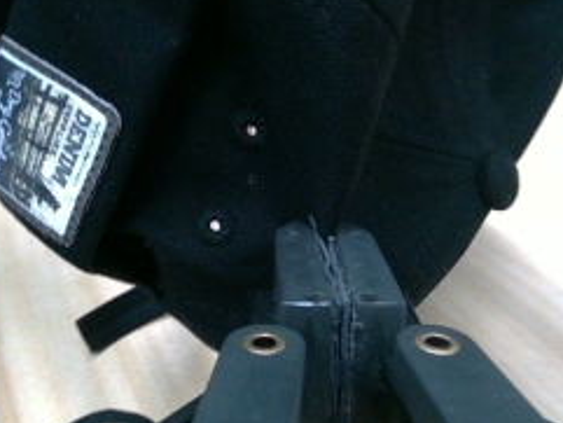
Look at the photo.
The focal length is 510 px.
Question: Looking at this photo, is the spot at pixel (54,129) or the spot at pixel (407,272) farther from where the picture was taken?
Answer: spot at pixel (407,272)

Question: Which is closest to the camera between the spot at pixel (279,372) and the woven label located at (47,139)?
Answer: spot at pixel (279,372)

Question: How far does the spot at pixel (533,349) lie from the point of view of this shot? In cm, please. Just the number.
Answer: 19.3

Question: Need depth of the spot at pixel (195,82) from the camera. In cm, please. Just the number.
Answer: 10.0

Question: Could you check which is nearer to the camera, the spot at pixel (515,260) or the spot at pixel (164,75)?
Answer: spot at pixel (164,75)

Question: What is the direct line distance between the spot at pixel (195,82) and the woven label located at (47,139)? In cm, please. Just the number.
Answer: 3.7

